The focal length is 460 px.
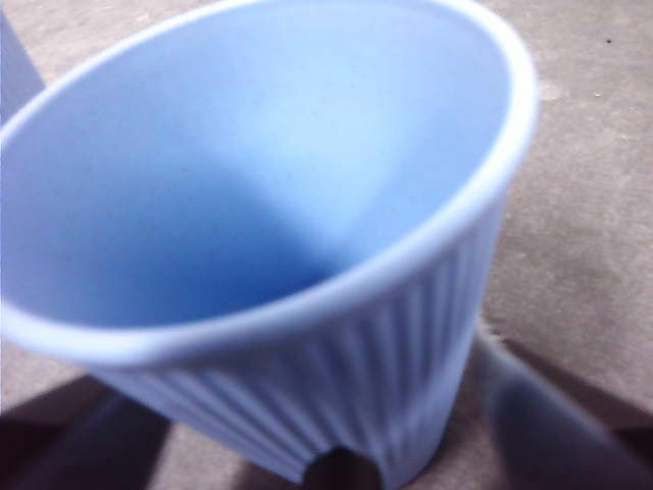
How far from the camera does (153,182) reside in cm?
9.9

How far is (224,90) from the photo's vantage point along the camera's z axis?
0.104m

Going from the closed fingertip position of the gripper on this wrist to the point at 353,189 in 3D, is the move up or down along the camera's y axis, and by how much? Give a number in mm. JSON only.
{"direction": "up", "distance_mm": 40}

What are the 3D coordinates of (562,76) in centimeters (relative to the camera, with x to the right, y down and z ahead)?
(11.9, -8.7, 24.1)

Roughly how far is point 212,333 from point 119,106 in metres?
0.069

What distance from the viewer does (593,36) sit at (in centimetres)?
26.0

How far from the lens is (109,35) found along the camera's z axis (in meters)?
0.431

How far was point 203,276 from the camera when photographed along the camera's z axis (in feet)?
0.366

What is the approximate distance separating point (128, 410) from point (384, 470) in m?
0.058

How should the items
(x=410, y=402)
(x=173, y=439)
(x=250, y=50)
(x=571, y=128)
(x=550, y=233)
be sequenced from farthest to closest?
1. (x=571, y=128)
2. (x=550, y=233)
3. (x=173, y=439)
4. (x=250, y=50)
5. (x=410, y=402)

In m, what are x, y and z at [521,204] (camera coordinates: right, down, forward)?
(0.076, -0.016, 0.187)

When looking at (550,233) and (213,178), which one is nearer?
(213,178)

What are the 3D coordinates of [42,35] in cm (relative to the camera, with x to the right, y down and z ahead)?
(-30.4, -21.7, 47.7)

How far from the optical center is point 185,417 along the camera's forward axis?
0.208ft

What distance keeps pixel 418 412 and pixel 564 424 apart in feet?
0.122

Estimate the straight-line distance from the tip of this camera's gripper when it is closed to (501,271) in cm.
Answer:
7.2

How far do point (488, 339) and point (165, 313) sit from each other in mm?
86

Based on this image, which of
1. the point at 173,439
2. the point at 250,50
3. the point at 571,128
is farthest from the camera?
the point at 571,128

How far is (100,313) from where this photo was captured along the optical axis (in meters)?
0.075

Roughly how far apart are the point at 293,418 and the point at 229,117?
72 mm

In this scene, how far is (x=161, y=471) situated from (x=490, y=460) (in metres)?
0.099

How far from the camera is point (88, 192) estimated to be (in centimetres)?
8.5

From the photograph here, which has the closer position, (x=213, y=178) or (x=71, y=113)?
(x=71, y=113)

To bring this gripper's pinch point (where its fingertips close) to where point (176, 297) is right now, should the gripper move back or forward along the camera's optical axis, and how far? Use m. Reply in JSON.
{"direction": "back", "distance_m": 0.032}

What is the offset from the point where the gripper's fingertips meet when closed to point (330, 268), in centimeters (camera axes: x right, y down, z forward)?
(-0.1, -1.8, 0.1)

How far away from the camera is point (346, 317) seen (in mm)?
44

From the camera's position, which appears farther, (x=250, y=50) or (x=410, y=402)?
(x=250, y=50)
